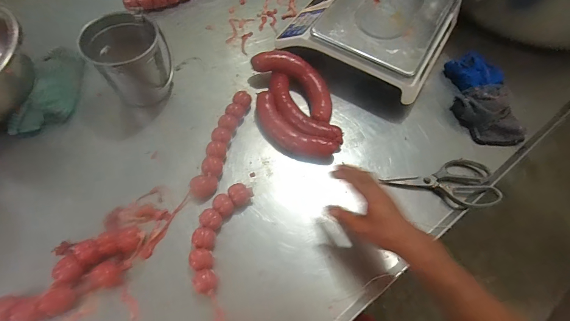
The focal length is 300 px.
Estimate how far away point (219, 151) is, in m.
0.56
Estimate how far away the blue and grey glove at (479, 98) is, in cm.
63.7
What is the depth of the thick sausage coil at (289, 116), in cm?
61.2
